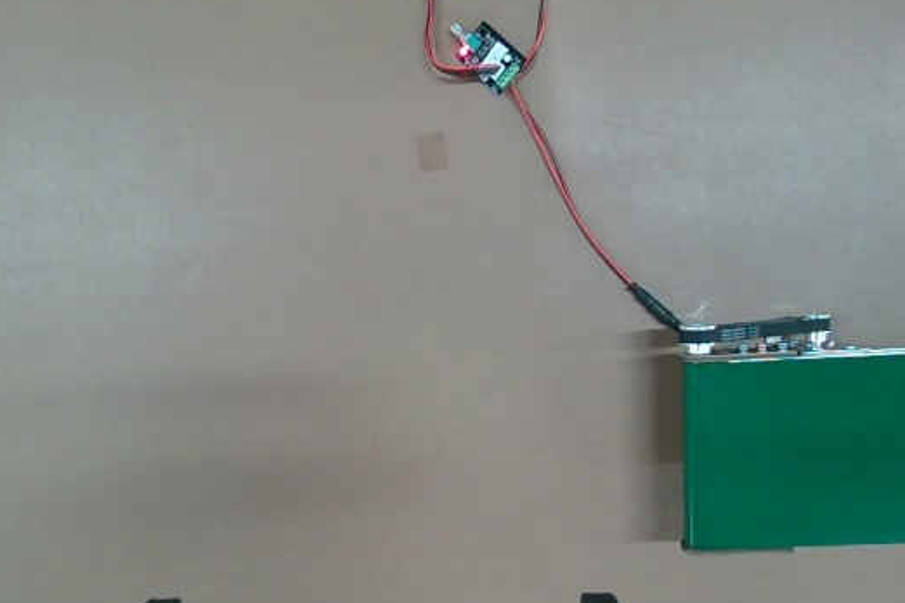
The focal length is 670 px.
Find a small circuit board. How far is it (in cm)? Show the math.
Location: (482, 47)
Edge pixels: (458, 24), (514, 81)
Size in pixels = sqrt((514 - 458)^2 + (81 - 24)^2) = 80 px
True size: about 6.6 cm
Depth = focal length * true size / size in pixels = 670 * 6.6 / 80 = 55.3 cm
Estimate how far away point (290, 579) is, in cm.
62.6
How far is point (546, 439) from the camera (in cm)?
58.9
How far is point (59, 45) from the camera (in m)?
0.568
